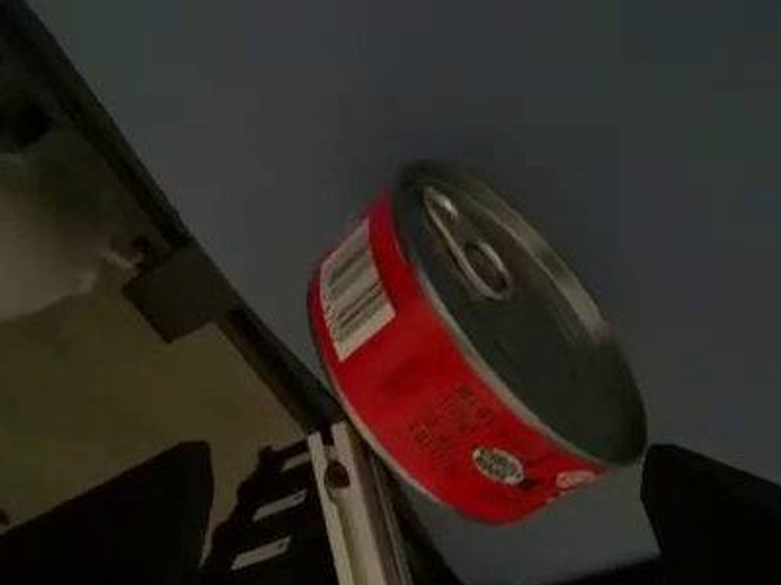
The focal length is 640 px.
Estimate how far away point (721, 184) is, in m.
0.159
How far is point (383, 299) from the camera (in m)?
0.123
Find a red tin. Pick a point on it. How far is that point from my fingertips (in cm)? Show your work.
Where the fingertips would meet: pixel (436, 462), depth ≈ 10.9 cm
Red tin: pixel (471, 355), depth ≈ 11.6 cm
Ahead = object depth - fingertip depth = 11.6 - 10.9 = 0.7 cm
Right of the fingertips ≈ 0.7 cm
Down from the fingertips ≈ -1.8 cm
Straight-line distance = √(ahead² + right² + down²) = √(0.7² + 0.7² + (-1.8)²) = 2.1 cm
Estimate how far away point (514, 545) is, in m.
0.232
